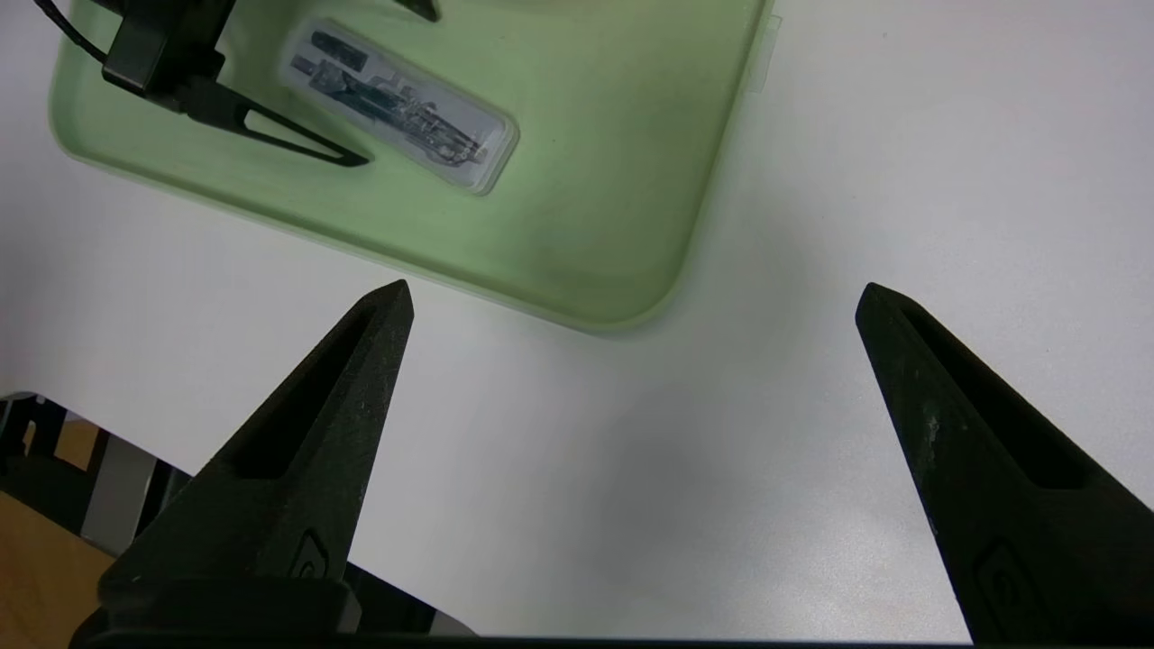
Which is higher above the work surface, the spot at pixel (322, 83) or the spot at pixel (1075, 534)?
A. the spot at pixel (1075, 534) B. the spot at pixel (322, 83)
A
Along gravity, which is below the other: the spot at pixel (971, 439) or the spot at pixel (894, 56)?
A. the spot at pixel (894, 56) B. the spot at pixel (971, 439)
A
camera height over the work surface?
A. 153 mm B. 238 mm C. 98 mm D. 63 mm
B
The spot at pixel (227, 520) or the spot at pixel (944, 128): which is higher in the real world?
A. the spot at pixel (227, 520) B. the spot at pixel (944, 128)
A
